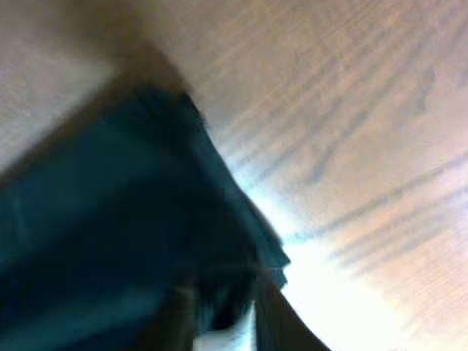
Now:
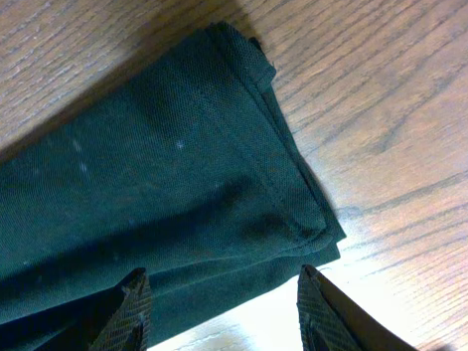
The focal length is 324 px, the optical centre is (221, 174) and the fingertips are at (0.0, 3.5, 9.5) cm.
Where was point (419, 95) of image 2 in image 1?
[340, 130]
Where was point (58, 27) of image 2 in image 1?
out of view
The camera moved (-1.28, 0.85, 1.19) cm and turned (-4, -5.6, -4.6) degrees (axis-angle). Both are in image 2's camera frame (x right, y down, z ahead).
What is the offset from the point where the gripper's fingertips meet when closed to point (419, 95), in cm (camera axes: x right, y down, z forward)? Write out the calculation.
In image 1: (340, 130)
Lens distortion: small
With the camera's turn undone = (340, 130) rotated by (4, 5.6, 4.6) degrees = (383, 116)
Disparity in x = 383 − 419 = -36 px
Pixels from centre = 383 − 221 = 162 px
Depth = (focal length × move right − pixels from centre × move ahead) / disparity = (324 × (-1.28) − 162 × 1.19) / (-36) = (-414.72 − 192.78) / (-36) = -607.5 / (-36) = 16.9 cm
Right of the camera ≈ 10.5 cm
Down from the camera ≈ -4.1 cm
From the fingertips = (right, down, depth) − fingertips = (10.5, -4.1, 16.9) − (0.0, 3.5, 9.5) = (10.5, -7.6, 7.4) cm
Between the fingers? no
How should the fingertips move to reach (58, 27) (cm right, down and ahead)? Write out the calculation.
In image 1: out of view, so can't triangulate
Estimated depth ≈ 13.2 cm
Right of the camera = (x − centre x) × depth / focal length = (58 − 221) × 13.2 / 324 = -6.6 cm
Down from the camera = (y − centre y) × depth / focal length = (27 − 174) × 13.2 / 324 = -6.0 cm
From the fingertips = (right, down, depth) − fingertips = (-6.6, -6.0, 13.2) − (0.0, 3.5, 9.5) = (-6.6, -9.5, 3.7) cm
Between the fingers? no
